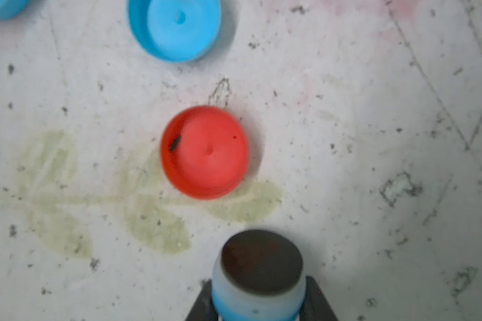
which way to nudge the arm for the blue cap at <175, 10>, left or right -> Left.
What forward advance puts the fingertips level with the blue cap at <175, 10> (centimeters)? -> 3.1 centimeters.
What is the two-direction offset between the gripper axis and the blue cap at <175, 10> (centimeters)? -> Left 2.5 centimeters and up 7.8 centimeters.
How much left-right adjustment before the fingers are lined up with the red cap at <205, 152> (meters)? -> Left 0.016 meters.
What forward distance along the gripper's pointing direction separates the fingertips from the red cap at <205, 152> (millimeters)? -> 17 millimeters.
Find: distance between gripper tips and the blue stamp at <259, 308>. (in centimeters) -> 2.2 centimeters.
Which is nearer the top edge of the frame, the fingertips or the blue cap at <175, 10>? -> The blue cap at <175, 10>.
